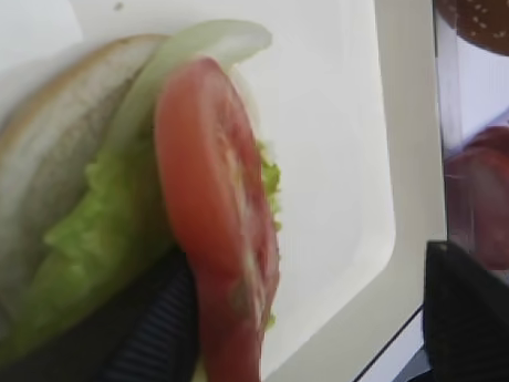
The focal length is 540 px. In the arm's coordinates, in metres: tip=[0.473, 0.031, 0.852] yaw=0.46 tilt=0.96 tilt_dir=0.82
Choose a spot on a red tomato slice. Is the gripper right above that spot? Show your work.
Red tomato slice: pixel (216, 236)
Where the gripper would land: (136, 241)
Offset right in the image ~ -0.022 m (measured in the arm's xy plane; from this camera angle, the point appears right of the landing spot)
Offset up in the image ~ 0.013 m
Image right, in the arm's axes = (cos(yaw), sin(yaw)) = (cos(0.46), sin(0.46)) = (0.896, 0.444)
Image up, in the arm's axes = (-sin(yaw), cos(yaw)) = (-0.444, 0.896)
Move = offset right * image right + offset up * image up = -0.022 * (0.896, 0.444) + 0.013 * (-0.444, 0.896) = (-0.025, 0.002) m
Goal = tip + move = (0.473, 0.031) + (-0.025, 0.002) = (0.448, 0.033) m
Length of the move = sqrt((-0.025)**2 + 0.002**2) = 0.025 m
Lined up (within 0.02 m)? 0.025 >= 0.02, so no
